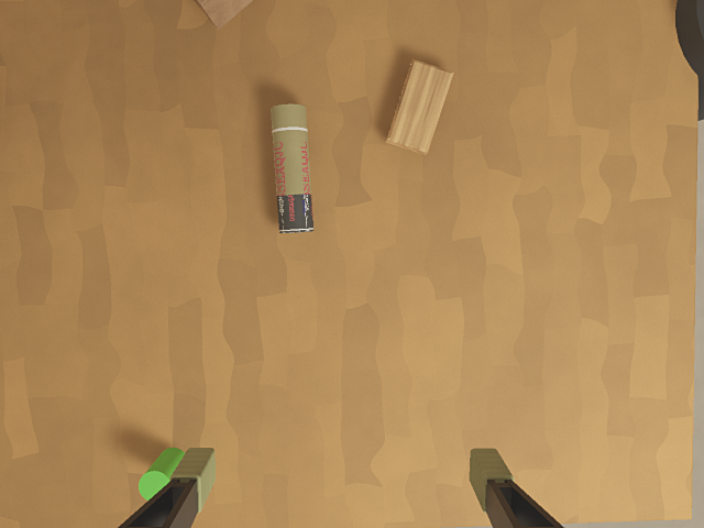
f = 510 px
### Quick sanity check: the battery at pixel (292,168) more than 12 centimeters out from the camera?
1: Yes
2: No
1

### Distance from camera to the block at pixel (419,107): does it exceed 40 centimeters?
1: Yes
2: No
2

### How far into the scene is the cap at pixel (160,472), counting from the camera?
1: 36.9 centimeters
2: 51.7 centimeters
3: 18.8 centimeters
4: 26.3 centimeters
4

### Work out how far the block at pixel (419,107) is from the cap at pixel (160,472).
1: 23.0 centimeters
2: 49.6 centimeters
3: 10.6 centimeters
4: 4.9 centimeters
1

